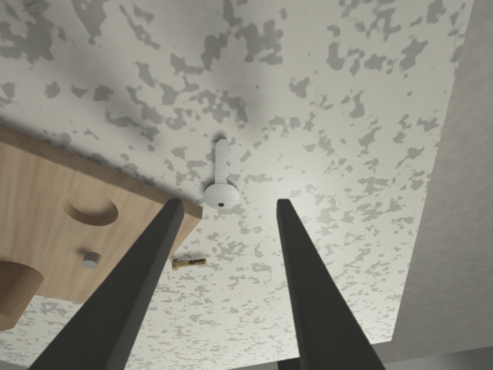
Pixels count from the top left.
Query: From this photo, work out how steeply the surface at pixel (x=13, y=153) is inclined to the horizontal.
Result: 0 deg.
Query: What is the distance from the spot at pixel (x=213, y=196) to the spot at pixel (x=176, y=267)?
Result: 77 mm.
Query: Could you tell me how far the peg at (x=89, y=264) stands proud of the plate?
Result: 6 mm.
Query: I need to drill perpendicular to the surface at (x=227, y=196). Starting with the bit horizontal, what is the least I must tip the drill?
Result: 90 deg.
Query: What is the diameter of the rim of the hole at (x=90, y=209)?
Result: 30 mm.
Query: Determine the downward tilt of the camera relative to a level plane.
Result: 50 deg.
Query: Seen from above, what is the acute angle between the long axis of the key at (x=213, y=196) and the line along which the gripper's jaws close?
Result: 75 deg.
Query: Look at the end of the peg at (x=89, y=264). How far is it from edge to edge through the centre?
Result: 10 mm.
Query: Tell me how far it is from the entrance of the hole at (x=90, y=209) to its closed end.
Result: 7 mm.
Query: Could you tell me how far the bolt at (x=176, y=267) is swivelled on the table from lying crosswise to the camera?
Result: 6 deg.
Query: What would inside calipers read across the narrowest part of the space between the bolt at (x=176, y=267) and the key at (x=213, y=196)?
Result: 57 mm.
